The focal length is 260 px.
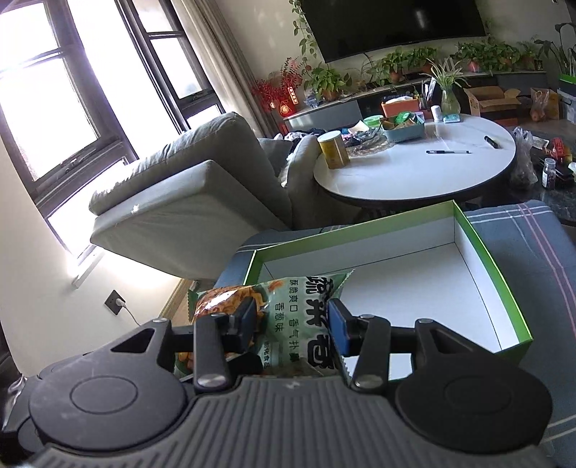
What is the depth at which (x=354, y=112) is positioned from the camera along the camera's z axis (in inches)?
80.24

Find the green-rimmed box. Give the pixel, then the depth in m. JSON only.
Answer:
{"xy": [497, 276], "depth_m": 0.186}

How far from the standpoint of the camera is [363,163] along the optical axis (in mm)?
856

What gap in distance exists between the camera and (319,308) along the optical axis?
12.6 centimetres

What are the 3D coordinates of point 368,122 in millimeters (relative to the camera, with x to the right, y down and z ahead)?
(344, -503, 1060)

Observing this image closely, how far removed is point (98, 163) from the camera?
105.8 centimetres

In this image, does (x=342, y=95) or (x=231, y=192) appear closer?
(x=231, y=192)

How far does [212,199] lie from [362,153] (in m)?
0.626

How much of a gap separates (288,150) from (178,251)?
464 millimetres

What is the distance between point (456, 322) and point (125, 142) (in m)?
1.578

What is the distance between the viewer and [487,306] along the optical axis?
0.714 ft

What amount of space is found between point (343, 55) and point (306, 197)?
185.6 cm

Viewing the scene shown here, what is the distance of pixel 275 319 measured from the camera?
0.126 meters

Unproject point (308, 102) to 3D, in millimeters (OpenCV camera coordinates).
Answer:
(163, -1214, 2175)

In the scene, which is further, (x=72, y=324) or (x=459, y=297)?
(x=72, y=324)

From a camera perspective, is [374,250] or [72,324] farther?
[72,324]

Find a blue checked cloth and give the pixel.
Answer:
(532, 252)

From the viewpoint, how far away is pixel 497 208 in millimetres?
318

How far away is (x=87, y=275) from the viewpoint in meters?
0.873
